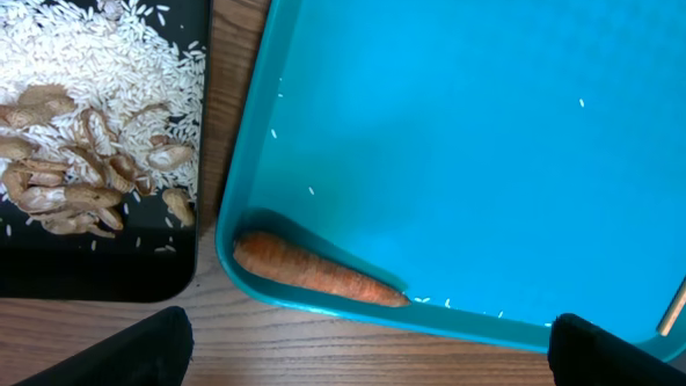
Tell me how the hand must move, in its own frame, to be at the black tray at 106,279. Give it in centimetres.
Move the gripper 15.3 cm left, 6.7 cm down and 10.0 cm forward.
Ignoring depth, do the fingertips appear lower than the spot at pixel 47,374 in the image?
No.
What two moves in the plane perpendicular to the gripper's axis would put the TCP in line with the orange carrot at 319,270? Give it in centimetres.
You'd move 3.3 cm left and 7.7 cm down.
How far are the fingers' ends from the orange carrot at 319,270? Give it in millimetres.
149 mm away.
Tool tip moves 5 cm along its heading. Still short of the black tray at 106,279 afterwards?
yes
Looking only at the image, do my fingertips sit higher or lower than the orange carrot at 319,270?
The fingertips are lower in the image.
